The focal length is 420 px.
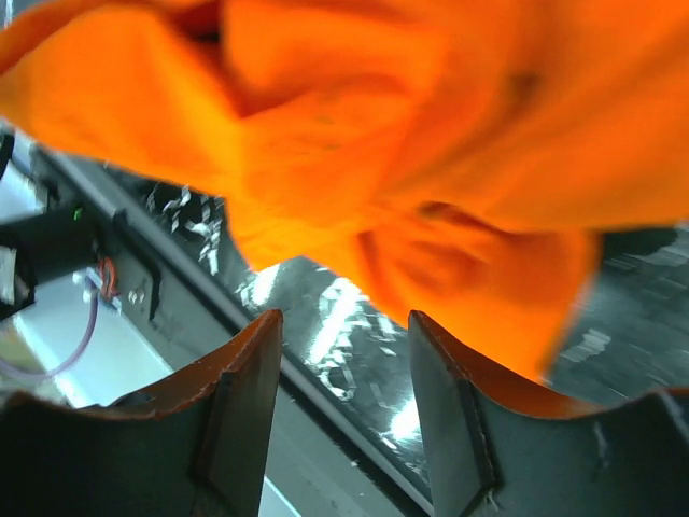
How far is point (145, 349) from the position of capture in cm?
43.8

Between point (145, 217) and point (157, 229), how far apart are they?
17 millimetres

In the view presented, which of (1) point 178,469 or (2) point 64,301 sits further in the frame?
(2) point 64,301

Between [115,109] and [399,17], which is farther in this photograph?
[115,109]

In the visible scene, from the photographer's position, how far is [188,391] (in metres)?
0.077

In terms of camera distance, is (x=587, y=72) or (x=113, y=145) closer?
(x=587, y=72)

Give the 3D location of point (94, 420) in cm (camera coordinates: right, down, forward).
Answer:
(-2.6, 1.6, 4.3)

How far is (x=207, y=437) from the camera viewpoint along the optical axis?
70mm

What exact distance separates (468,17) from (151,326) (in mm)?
388

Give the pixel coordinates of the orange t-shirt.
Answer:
(377,141)

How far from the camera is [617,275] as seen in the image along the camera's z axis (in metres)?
0.150

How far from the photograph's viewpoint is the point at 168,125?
0.158m

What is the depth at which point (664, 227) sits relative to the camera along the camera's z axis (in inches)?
5.38

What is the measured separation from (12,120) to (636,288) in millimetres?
252

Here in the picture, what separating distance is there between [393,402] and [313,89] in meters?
0.180

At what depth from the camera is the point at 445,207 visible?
0.161 metres

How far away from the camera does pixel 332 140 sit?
0.471 feet

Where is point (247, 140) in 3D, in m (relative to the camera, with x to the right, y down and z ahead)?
(-0.034, -0.041, 0.141)
